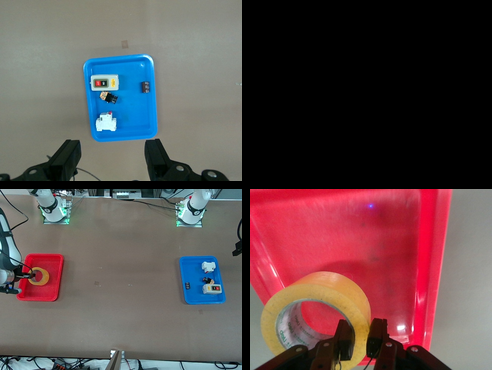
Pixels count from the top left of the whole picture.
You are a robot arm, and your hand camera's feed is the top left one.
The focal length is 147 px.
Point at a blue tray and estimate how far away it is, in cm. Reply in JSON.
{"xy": [132, 109], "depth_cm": 60.1}
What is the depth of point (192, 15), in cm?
54.3
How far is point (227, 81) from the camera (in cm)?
57.7
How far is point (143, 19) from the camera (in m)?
0.549
